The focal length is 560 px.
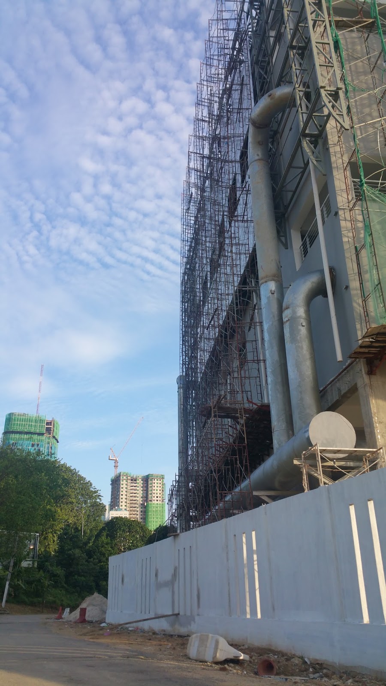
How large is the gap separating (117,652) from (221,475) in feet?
58.0

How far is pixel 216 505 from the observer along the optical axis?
2802 cm

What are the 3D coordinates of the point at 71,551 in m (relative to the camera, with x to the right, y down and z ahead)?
(-11.47, 19.75, 53.28)

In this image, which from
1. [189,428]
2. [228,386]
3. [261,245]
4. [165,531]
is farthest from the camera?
[165,531]

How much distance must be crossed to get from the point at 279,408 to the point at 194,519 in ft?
59.0

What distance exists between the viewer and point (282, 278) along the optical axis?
2169 centimetres

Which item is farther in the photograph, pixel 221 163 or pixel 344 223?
pixel 221 163

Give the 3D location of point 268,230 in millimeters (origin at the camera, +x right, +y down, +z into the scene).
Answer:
(2719, -4028, 20219)

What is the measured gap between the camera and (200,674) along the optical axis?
26.1 feet

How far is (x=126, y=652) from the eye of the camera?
36.3ft

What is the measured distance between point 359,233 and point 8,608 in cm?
3868

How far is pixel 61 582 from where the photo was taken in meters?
50.4

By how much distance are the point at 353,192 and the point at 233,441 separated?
1179 cm

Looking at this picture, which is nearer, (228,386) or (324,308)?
(324,308)

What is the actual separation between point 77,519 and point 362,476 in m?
65.4

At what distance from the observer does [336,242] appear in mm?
16484

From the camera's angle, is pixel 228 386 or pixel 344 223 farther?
pixel 228 386

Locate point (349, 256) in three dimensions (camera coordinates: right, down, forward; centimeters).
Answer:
(432, -239, 1554)

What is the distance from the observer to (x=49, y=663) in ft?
29.5

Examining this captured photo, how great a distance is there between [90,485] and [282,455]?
6202 centimetres

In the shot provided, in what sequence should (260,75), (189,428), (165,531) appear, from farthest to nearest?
(165,531), (189,428), (260,75)

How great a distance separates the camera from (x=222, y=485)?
27656 mm

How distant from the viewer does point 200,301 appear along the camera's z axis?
36.1 metres
